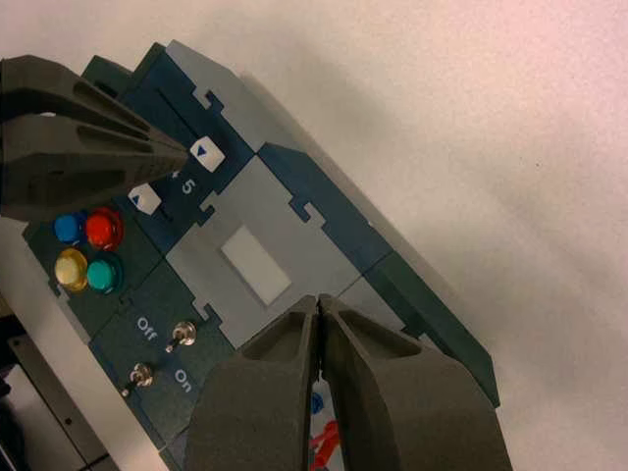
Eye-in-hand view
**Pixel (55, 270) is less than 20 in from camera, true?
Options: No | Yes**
Yes

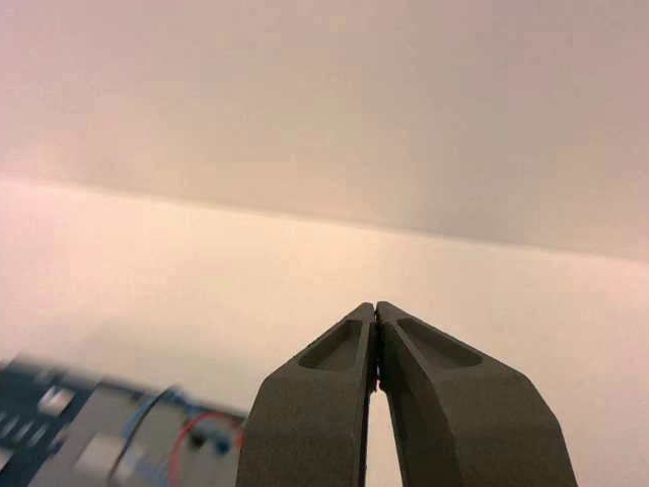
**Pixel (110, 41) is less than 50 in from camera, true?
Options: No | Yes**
Yes

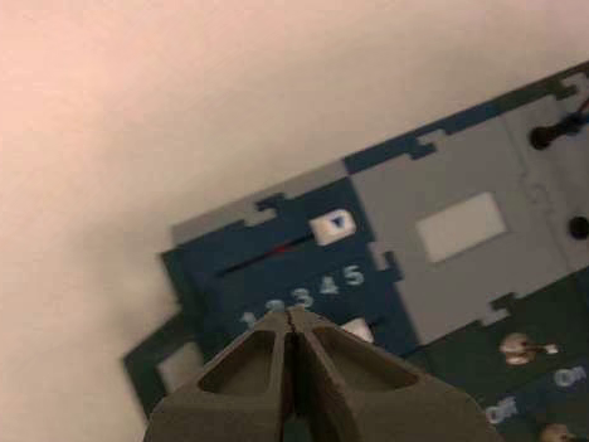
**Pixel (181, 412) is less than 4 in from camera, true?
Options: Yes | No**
Yes

